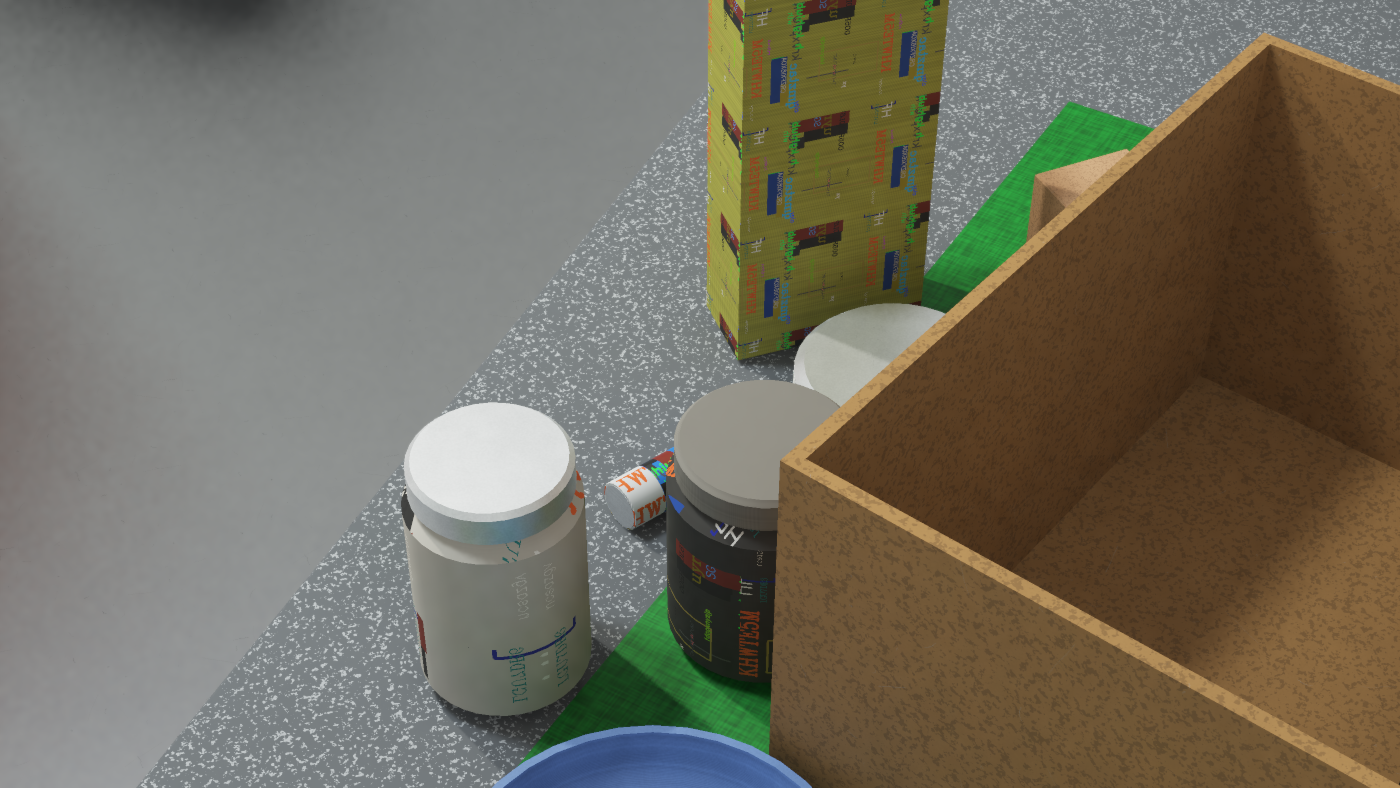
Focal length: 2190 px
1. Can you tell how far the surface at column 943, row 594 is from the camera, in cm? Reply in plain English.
The camera's distance to the surface at column 943, row 594 comes out to 63.9cm.
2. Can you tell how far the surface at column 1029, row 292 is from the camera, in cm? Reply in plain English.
The camera's distance to the surface at column 1029, row 292 comes out to 74.1cm.
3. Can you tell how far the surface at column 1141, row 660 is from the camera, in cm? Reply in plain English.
The camera's distance to the surface at column 1141, row 660 comes out to 59.8cm.
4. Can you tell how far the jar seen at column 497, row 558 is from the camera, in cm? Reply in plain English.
The camera's distance to the jar seen at column 497, row 558 comes out to 74.0cm.
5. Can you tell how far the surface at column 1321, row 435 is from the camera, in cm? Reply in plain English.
The camera's distance to the surface at column 1321, row 435 comes out to 90.8cm.
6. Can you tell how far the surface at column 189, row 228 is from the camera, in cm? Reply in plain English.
The camera's distance to the surface at column 189, row 228 comes out to 202.7cm.
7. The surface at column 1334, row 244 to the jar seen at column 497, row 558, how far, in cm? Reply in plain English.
The vector from the surface at column 1334, row 244 to the jar seen at column 497, row 558 has a length of 35.3cm.
